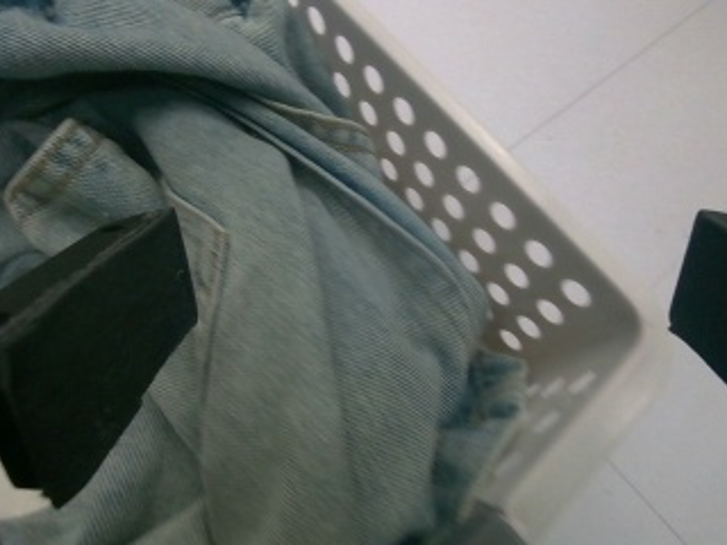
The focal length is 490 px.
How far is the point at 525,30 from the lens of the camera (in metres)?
0.26

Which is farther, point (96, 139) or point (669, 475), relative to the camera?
point (669, 475)

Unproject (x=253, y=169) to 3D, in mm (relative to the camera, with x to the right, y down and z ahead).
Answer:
(-27, -26, 125)

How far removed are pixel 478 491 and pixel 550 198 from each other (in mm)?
76

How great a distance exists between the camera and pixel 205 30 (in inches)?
5.16

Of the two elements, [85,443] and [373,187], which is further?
[373,187]

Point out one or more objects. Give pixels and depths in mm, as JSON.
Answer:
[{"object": "jeans", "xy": [291, 341], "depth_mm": 105}]

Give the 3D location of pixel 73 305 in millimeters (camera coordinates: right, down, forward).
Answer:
(-36, 4, 64)

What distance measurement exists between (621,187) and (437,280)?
0.15m

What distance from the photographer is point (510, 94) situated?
24.6cm

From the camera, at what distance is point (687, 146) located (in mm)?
243

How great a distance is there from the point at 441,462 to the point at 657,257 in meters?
0.16

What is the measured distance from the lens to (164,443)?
0.436ft

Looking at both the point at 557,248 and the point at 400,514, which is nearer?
the point at 400,514

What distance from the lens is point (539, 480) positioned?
10.2 cm

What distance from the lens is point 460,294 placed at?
132 mm

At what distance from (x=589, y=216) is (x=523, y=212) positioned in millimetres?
111

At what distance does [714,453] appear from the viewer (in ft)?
0.61
